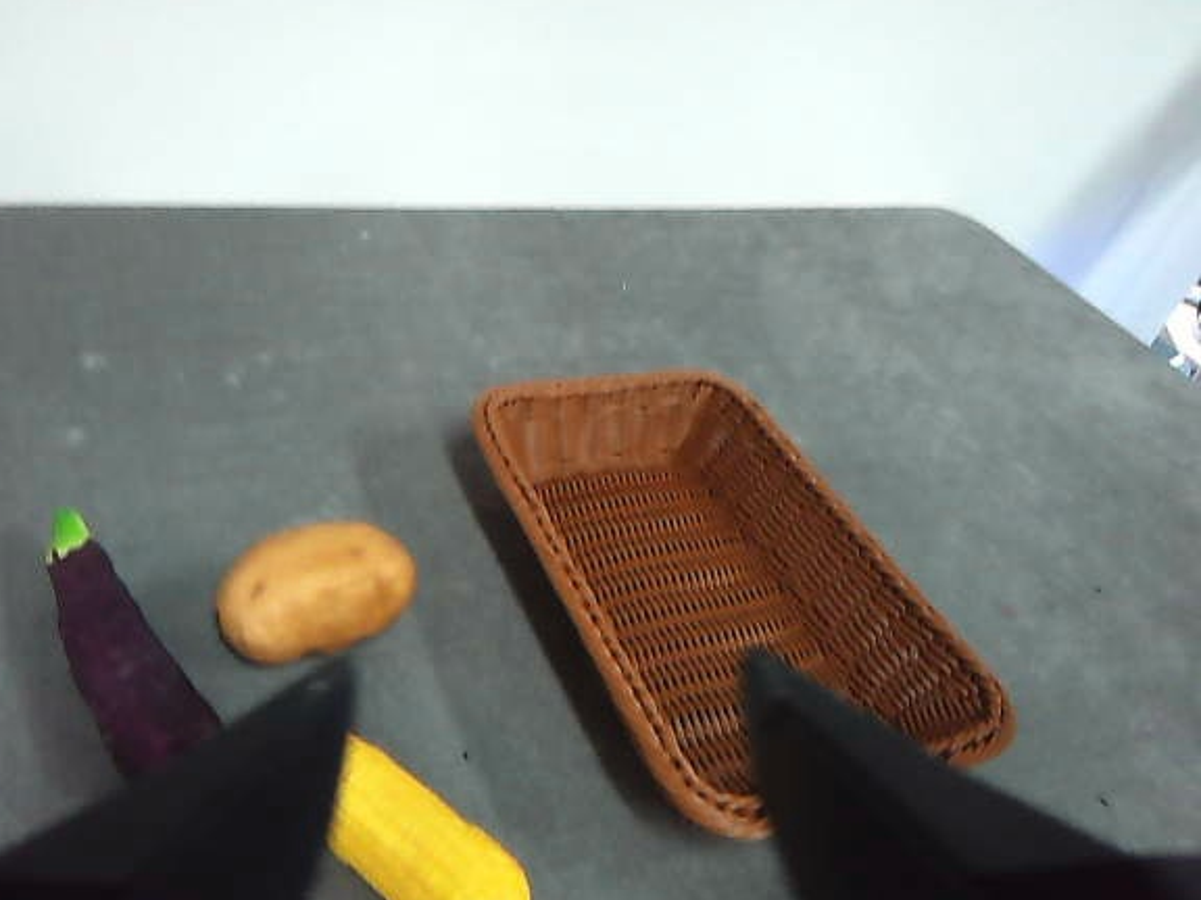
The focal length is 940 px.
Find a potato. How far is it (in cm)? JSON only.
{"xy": [313, 588], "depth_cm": 43.4}
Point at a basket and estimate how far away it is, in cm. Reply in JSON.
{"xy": [693, 542], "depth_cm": 57.9}
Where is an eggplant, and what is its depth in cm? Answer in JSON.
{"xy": [151, 713], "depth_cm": 38.3}
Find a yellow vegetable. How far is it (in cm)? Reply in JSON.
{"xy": [453, 884], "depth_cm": 35.5}
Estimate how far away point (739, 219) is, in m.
0.967
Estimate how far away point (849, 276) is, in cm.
92.4
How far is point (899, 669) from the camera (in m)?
0.497
